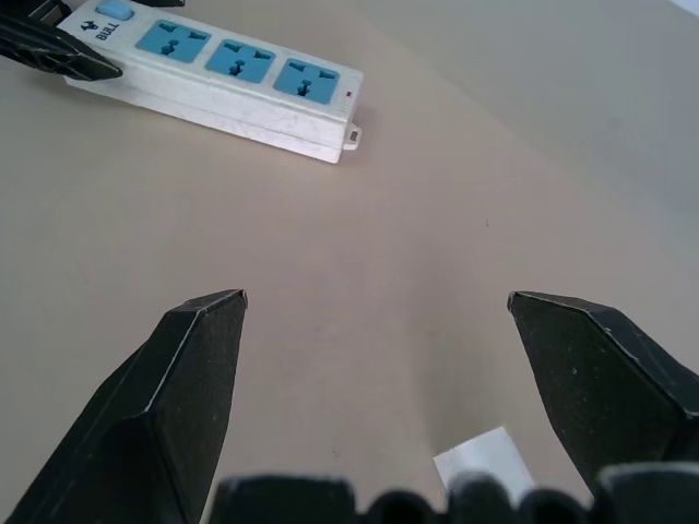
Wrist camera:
Say how much deeper the spot at (x=384, y=397) sits than the spot at (x=565, y=361). -> ~12.7 centimeters
Judge whether the spot at (x=153, y=346) lies more than 10 centimeters away from the camera. Return a boolean. -> false
Straight-line distance, the spot at (x=153, y=346) to the spot at (x=565, y=361)? -> ~7.4 centimeters
How far away from the viewer does the spot at (x=323, y=201) sit? -> ~26.3 centimeters
Give me the range from the camera to the spot at (x=334, y=268). -> ~24.1 centimeters
Could you tell me how far apart the spot at (x=309, y=301) and the spot at (x=323, y=201) really are? -> ~6.9 centimeters
How much distance separates the camera from the spot at (x=24, y=95)? -> ~25.4 centimeters
Work out how far the spot at (x=309, y=301) is from the camera's viewpoint. -> ~22.6 centimeters
